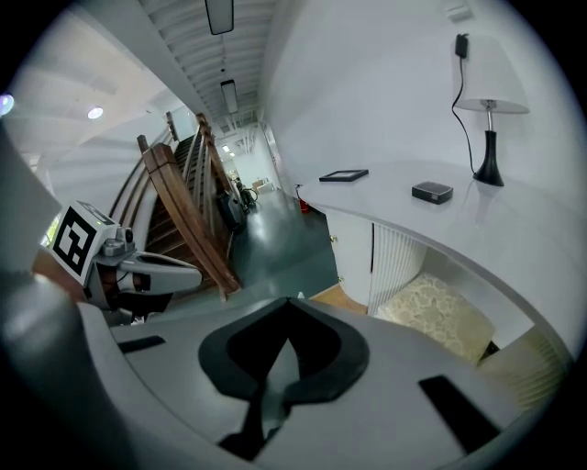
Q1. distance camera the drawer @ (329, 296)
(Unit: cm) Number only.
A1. 71.9

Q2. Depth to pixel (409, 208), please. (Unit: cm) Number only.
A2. 19.6

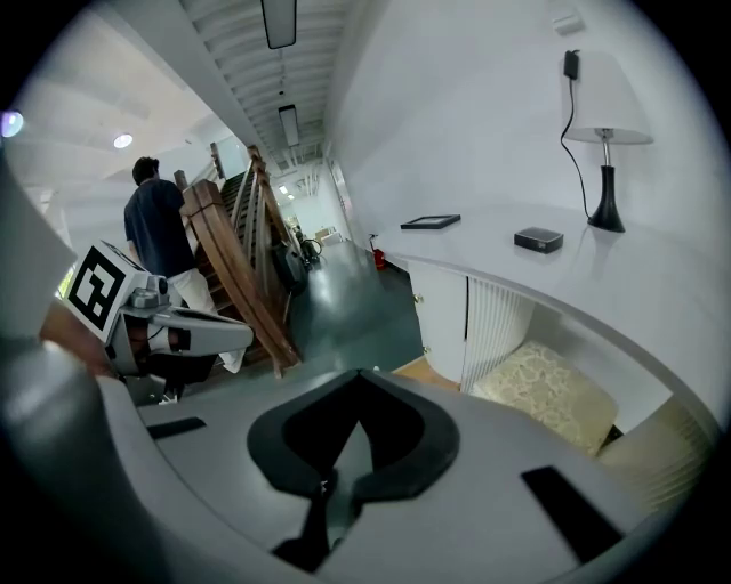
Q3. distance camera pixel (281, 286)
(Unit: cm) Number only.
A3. 206.7

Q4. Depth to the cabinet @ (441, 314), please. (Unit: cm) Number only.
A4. 43.6

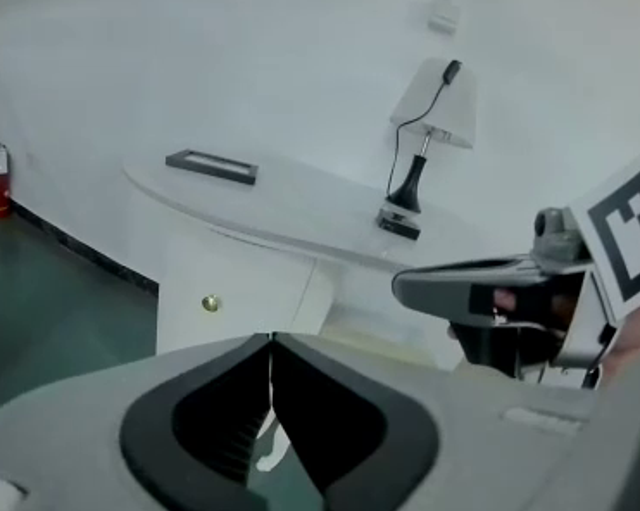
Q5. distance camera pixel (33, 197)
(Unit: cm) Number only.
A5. 91.2

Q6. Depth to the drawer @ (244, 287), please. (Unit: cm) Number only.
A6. 37.8

